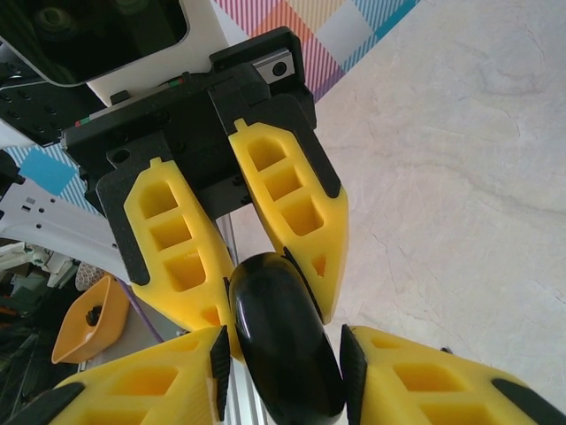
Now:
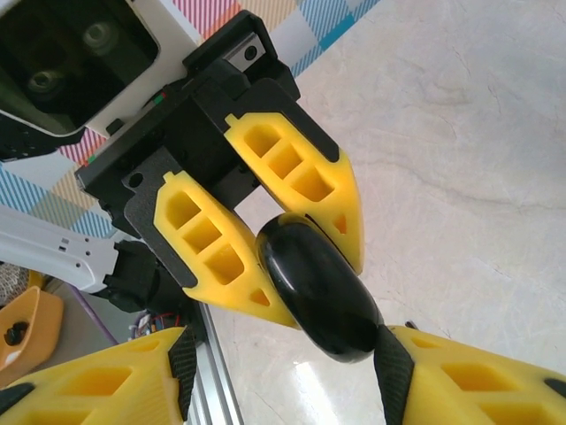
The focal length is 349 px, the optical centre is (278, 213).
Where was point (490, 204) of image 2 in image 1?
[556, 217]
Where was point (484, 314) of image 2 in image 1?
[537, 350]
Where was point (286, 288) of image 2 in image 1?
moved
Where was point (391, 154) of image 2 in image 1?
[441, 154]
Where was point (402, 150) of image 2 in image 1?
[454, 149]
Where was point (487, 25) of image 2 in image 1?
out of view
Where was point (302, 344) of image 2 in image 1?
hidden
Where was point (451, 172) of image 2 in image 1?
[510, 176]
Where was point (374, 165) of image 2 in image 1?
[421, 167]
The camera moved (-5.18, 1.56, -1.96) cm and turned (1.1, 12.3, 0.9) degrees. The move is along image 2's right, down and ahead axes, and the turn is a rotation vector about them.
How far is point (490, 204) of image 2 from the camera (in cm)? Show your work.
Match in image 1: (556, 217)
Lens distortion: small
Corrected for the turn = (556, 217) rotated by (-1.1, -12.3, -0.9) degrees = (450, 220)
Parallax in x = 450 - 490 = -40 px
Pixels from centre = 450 - 278 = 172 px
Depth = (focal length × move right - pixels from centre × move ahead) / parallax = (349 × (-5.18) - 172 × (-1.96)) / (-40) = (-1807.82 - (-337.12)) / (-40) = -1470.7 / (-40) = 36.8 cm
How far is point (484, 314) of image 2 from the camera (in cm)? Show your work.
Match in image 1: (537, 350)
Lens distortion: small
Corrected for the turn = (537, 350) rotated by (-1.1, -12.3, -0.9) degrees = (439, 338)
Parallax in x = 439 - 484 = -45 px
Pixels from centre = 439 - 278 = 161 px
Depth = (focal length × move right - pixels from centre × move ahead) / parallax = (349 × (-5.18) - 161 × (-1.96)) / (-45) = (-1807.82 - (-315.56)) / (-45) = -1492.26 / (-45) = 33.2 cm
